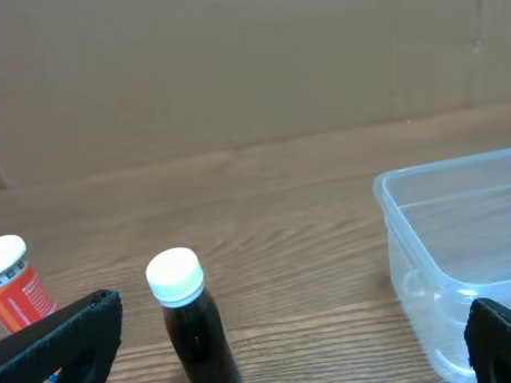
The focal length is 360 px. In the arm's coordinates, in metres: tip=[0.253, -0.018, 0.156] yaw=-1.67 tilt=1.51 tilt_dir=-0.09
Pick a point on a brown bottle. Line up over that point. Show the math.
Brown bottle: pixel (174, 272)
Going straight down, the gripper lands: below the picture
Offset right in the picture ≈ -0.075 m
Offset up in the picture ≈ 0.085 m
Picture right, in the arm's axes = (cos(yaw), sin(yaw)) = (cos(-1.67), sin(-1.67)) = (-0.099, -0.995)
Picture up, in the arm's axes = (-sin(yaw), cos(yaw)) = (0.995, -0.099)
Move = offset right × picture right + offset up × picture up = -0.075 × (-0.099, -0.995) + 0.085 × (0.995, -0.099) = (0.092, 0.066) m
New position = tip + move = (0.253, -0.018) + (0.092, 0.066) = (0.345, 0.048) m
Distance to move = √(0.092² + 0.066²) = 0.113 m
Lined up before moving (within 0.02 m)? 0.113 ≥ 0.02, so no
